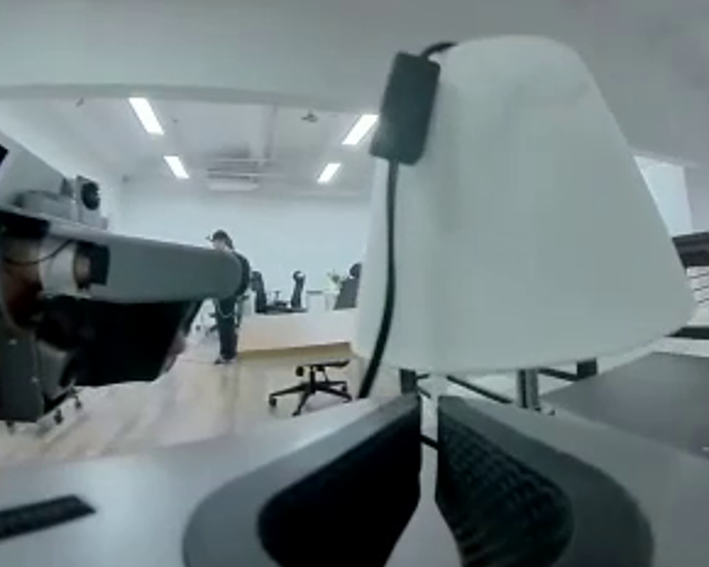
The spot at pixel <565, 15> sits 2.7 meters from the camera.
The distance of the spot at pixel <565, 15> from the spot at pixel <184, 25> is about 3.5 meters.
Between the spot at pixel <631, 250> and the spot at pixel <605, 10>, the distance is 4.5 meters.
Measured from the camera, the spot at pixel <282, 86> is 2.3 meters away.
The camera sees the spot at pixel <147, 274> at a depth of 0.2 meters.
